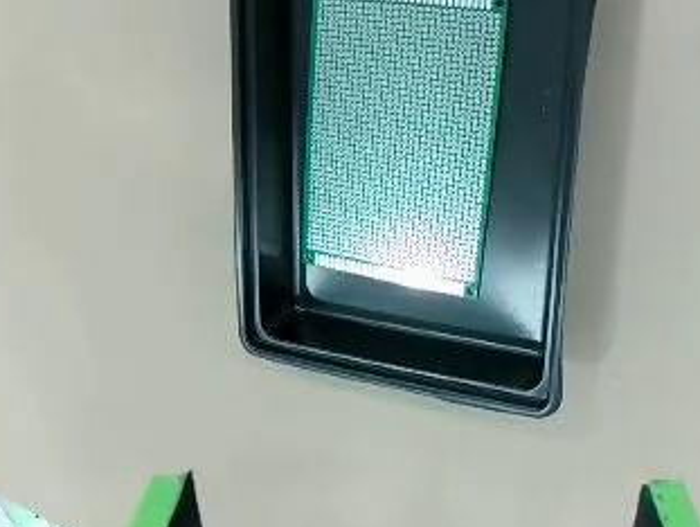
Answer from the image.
Give an estimate of the distance between pixel (561, 188) and pixel (160, 212). I need it in mm. Say it as you would aloud.
=> two hundred one millimetres
What's the distance from my viewpoint to pixel (489, 282), in mm? Say it as you would aloud.
=> three hundred nineteen millimetres
How far are pixel (214, 458) and pixel (563, 174) from each other, in mm? Say it as you would aloud.
=> two hundred forty-seven millimetres
